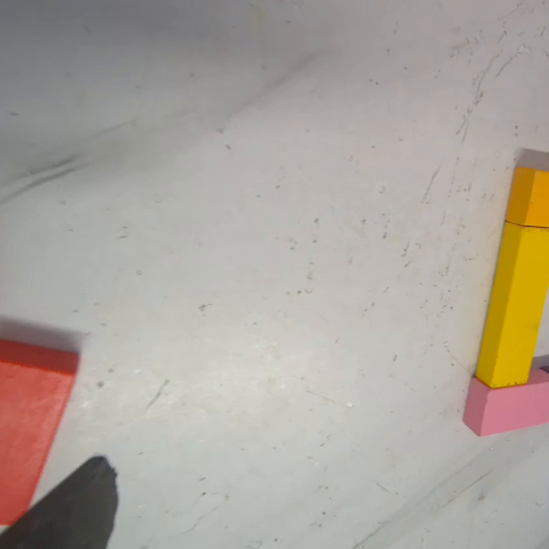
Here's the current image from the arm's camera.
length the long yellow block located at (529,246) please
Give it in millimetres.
90 mm
